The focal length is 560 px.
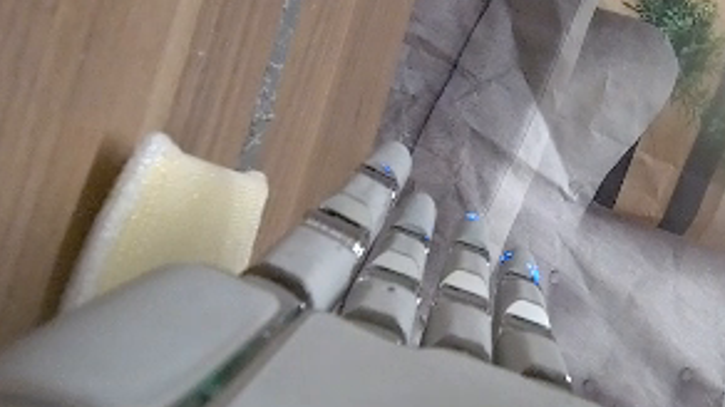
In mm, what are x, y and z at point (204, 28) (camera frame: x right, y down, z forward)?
(-53, -58, 224)

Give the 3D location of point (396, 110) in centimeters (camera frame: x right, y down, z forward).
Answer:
(3.6, -8.1, 53.9)

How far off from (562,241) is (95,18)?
0.429 meters

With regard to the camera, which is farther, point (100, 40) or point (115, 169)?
point (115, 169)

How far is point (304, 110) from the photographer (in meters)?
0.340

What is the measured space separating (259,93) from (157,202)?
101mm

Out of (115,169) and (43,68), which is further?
(115,169)

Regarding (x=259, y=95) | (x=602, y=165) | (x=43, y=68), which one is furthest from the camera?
(x=602, y=165)

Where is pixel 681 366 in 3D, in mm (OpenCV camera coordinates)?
(305, 146, 476)

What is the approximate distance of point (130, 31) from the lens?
189mm

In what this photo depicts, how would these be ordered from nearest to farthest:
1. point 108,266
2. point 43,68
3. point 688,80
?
point 43,68
point 108,266
point 688,80

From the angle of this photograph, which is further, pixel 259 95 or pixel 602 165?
pixel 602 165

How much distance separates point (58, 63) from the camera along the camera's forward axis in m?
0.168

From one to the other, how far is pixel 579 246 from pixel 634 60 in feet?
0.564

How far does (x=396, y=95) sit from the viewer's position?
21.24 inches

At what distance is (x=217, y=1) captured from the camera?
22.6cm

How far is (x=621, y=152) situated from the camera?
1.637 feet

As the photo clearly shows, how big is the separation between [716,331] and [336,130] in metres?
0.400

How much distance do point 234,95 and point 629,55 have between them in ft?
1.250

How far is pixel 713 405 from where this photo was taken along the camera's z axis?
1.523ft

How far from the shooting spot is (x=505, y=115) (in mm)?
529

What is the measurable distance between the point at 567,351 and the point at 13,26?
45.9 centimetres

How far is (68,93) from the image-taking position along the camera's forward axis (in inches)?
6.82
